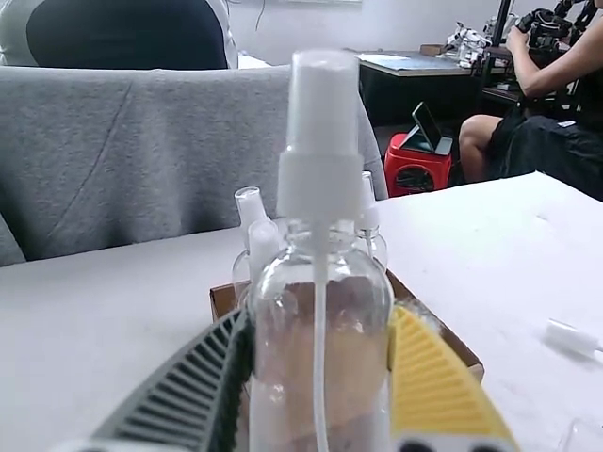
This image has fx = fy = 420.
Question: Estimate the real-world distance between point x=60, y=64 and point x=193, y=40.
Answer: I'd say 0.248 meters.

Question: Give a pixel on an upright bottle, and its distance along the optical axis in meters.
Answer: x=320, y=353, 0.109 meters

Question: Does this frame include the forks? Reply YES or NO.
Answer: NO

